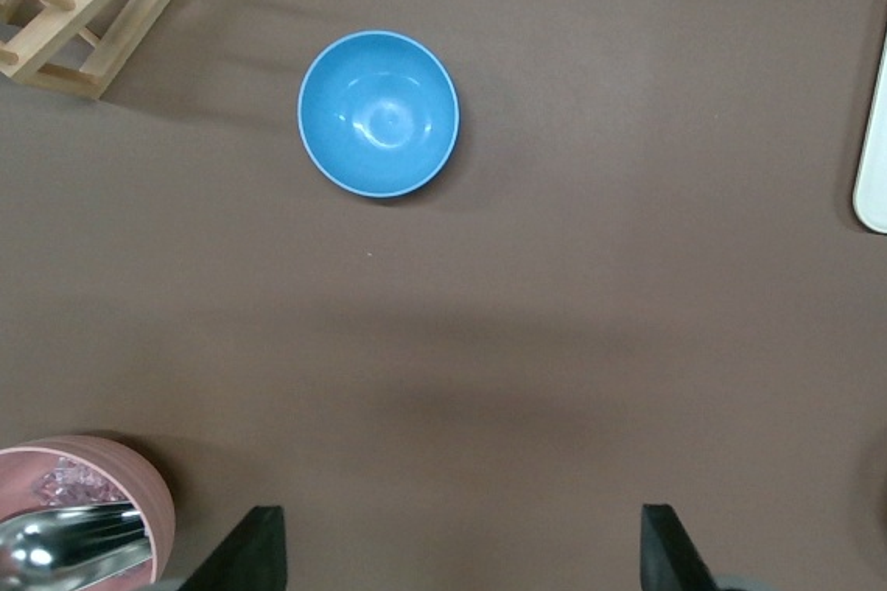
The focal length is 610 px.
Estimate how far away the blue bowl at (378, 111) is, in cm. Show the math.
True size ≈ 13.5 cm
Edges: (378, 31), (378, 196)
Size in the image = 196 - 31 = 165 px
Distance = focal length × true size / size in the image = 610 × 13.5 / 165 = 49.9 cm
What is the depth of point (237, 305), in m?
0.58
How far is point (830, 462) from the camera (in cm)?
60.3
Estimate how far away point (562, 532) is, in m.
0.62
